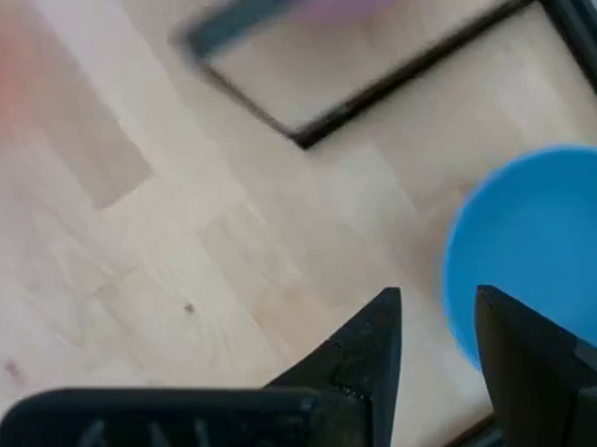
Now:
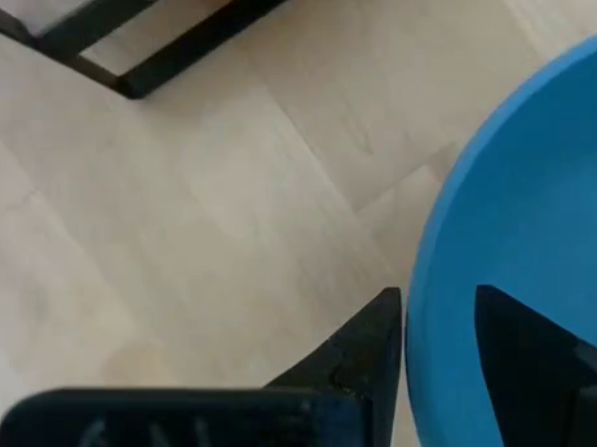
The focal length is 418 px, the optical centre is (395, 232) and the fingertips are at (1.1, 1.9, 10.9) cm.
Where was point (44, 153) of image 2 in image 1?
[253, 176]
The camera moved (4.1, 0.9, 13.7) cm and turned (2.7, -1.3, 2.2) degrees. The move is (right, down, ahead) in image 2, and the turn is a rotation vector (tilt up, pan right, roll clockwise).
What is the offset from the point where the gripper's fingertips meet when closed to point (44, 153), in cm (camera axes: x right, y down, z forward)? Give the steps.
Same point in image 1: (253, 176)
Lens distortion: small
With the camera's turn undone = (253, 176) rotated by (-2.7, 1.3, -2.2) degrees = (263, 202)
Disparity in x = 263 - 44 = 219 px
Pixels from centre = 263 - 395 = -132 px
Depth = (focal length · move right - pixels from centre · move ahead) / disparity = (418 · 4.1 - (-132) · 13.7) / 219 = (1713.8 - (-1808.4)) / 219 = 3522.2 / 219 = 16.1 cm
Right of the camera ≈ -13.7 cm
Down from the camera ≈ -3.1 cm
Offset = (right, down, depth) - fingertips = (-13.7, -3.1, 16.1) - (1.1, 1.9, 10.9) = (-14.8, -5.0, 5.2) cm
If I closed now, would that point be between the fingertips? no
